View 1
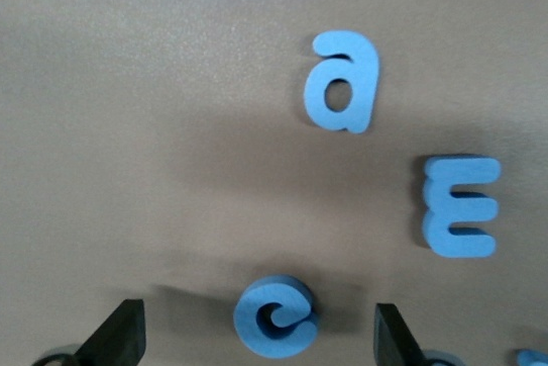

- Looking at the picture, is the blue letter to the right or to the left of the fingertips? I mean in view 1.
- Right
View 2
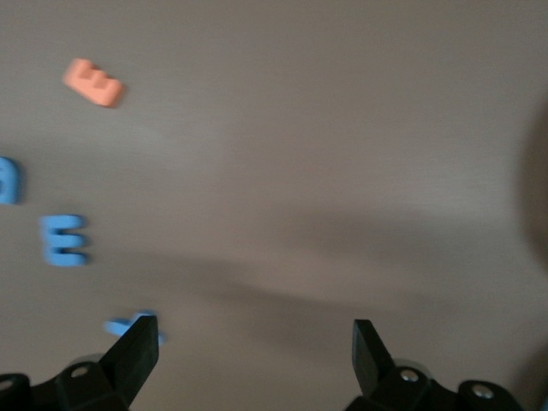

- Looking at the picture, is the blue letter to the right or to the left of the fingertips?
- Left
